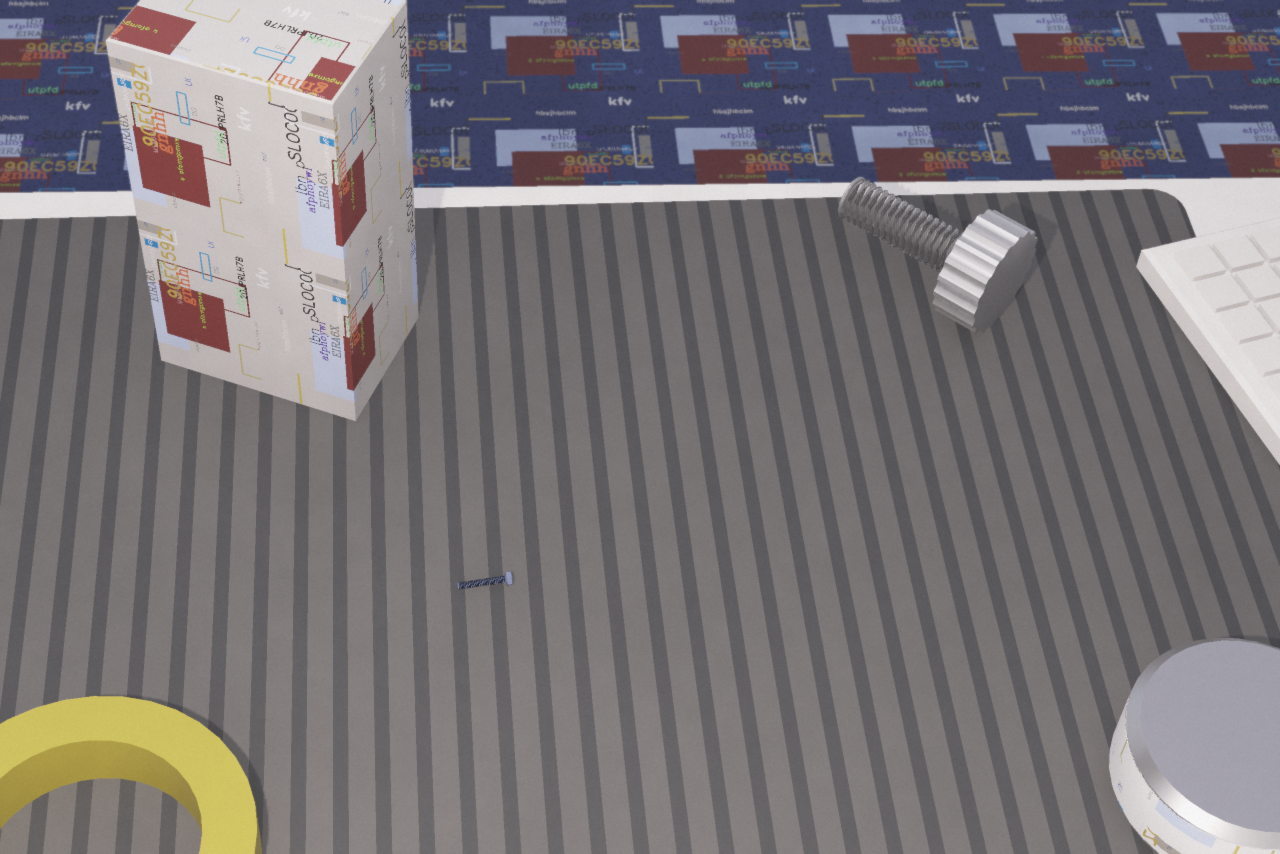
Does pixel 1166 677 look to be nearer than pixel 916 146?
Yes

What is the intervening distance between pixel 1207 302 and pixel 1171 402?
0.165ft

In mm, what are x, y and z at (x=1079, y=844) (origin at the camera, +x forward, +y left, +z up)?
(725, -152, -144)

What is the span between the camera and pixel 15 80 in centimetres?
208.9

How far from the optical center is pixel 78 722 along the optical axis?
2.323 feet

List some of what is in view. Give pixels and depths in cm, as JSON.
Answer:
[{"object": "bolt", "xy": [486, 581], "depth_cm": 78.2}]

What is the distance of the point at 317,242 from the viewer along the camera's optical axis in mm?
764

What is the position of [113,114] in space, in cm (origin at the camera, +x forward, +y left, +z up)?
(206.3, 51.6, 30.6)

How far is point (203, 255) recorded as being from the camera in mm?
792

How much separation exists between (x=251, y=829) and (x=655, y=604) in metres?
0.18

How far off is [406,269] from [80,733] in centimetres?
23.2

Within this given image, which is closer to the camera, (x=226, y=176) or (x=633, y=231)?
(x=226, y=176)

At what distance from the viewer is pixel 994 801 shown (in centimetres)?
73.5

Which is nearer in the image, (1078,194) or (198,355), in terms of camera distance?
(198,355)

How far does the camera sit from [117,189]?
78.51 inches

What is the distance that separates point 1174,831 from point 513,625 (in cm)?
24.4

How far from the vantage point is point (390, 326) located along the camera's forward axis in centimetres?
84.0

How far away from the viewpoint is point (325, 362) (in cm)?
81.3
